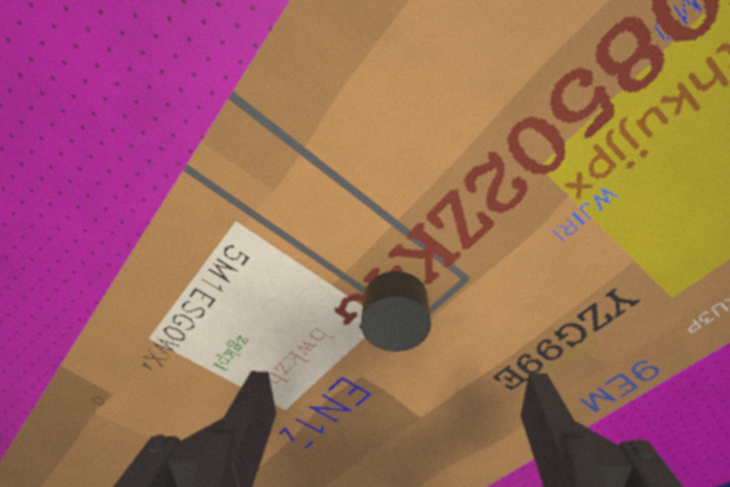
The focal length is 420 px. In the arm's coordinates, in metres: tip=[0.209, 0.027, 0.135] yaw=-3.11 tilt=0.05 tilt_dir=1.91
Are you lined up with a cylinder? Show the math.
Cylinder: pixel (395, 312)
Spot straight below the gripper: (395, 269)
Error right in the image ≈ 0.000 m
Error up in the image ≈ -0.009 m
Image right, in the arm's axes = (cos(yaw), sin(yaw)) = (cos(-3.11), sin(-3.11)) = (-1.000, -0.032)
Image up, in the arm's axes = (-sin(yaw), cos(yaw)) = (0.032, -1.000)
Move = error right × image right + error up × image up = 0.000 × (-1.000, -0.032) + (-0.009) × (0.032, -1.000) = (0.000, 0.009) m
Goal = tip + move = (0.209, 0.027) + (0.000, 0.009) = (0.209, 0.036) m
Distance to move = √(0.000² + 0.009²) = 0.009 m
Lined up (within 0.02 m)? 0.009 < 0.02, so yes
